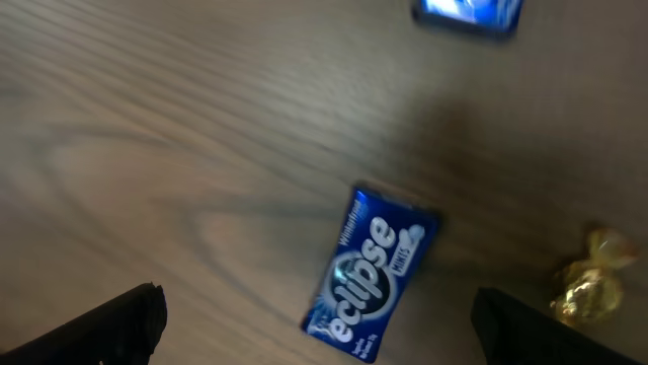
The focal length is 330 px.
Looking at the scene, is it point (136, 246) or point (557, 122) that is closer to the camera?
point (557, 122)

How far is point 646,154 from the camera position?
13.1cm

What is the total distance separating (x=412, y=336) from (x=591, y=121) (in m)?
0.12

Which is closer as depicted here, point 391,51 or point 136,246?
point 391,51

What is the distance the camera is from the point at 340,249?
144 millimetres

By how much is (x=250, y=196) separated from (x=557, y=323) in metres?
0.14

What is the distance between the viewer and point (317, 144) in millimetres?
162

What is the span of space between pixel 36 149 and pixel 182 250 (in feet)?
0.38

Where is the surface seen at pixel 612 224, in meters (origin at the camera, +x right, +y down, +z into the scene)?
(0.120, 0.016, 0.137)

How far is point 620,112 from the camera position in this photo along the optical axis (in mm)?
131

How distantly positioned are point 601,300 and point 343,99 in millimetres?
138

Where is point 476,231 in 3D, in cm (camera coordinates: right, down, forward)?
(7.0, 2.1, 15.0)

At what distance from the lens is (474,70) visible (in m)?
0.14

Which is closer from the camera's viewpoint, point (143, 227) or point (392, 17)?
point (392, 17)

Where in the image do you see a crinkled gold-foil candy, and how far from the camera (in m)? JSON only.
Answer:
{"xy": [586, 279], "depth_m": 0.136}

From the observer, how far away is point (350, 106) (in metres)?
0.15

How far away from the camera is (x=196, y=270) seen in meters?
0.19

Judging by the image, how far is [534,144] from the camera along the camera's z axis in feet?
0.46

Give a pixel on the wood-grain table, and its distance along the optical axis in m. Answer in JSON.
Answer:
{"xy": [152, 121], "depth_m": 0.183}
